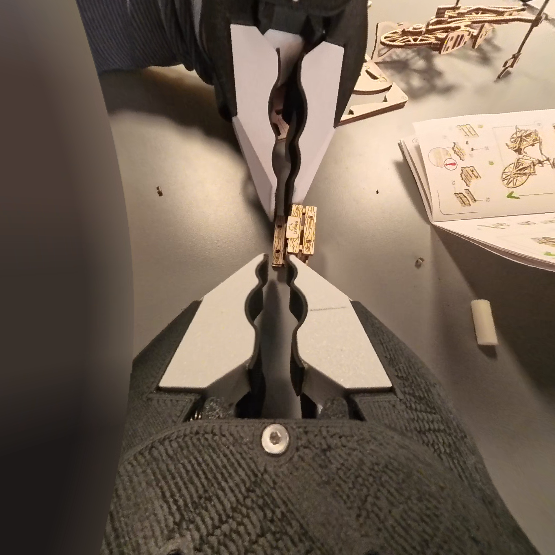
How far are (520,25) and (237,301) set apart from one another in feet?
1.57

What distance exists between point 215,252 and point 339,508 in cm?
15.1

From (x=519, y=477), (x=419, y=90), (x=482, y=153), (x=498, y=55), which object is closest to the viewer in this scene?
(x=519, y=477)

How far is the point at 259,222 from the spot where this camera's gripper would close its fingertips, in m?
0.04

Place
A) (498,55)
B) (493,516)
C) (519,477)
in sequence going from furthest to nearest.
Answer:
(498,55) > (519,477) > (493,516)

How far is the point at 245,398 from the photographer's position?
0.443ft

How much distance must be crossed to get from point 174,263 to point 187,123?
142 millimetres

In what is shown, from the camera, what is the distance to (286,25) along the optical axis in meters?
0.13

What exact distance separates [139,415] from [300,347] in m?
0.05

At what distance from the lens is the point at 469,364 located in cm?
14.4

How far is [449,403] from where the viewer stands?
6.1 cm

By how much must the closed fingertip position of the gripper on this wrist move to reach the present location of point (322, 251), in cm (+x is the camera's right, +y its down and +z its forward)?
(3.3, -0.5, 1.7)

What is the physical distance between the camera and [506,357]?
0.14m

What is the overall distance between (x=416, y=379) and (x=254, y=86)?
0.518 ft

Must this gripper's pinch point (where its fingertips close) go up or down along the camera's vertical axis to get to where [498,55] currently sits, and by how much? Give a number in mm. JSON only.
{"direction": "up", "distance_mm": 233}

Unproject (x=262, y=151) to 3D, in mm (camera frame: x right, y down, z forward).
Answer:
(-9, -76, 140)

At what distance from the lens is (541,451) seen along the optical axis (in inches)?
5.02

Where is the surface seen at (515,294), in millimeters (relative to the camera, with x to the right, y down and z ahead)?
(164, 11, 160)

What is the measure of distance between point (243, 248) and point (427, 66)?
0.29m

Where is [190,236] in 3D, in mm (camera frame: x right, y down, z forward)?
(-65, -30, 174)

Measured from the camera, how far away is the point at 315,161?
149mm

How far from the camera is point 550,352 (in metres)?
0.15

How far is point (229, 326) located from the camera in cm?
8.4

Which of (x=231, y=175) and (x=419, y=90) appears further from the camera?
(x=419, y=90)

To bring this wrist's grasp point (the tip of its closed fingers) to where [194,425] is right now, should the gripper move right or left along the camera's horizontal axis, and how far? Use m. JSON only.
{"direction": "left", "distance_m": 0.018}

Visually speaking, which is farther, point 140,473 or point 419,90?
point 419,90

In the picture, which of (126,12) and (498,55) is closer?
(126,12)
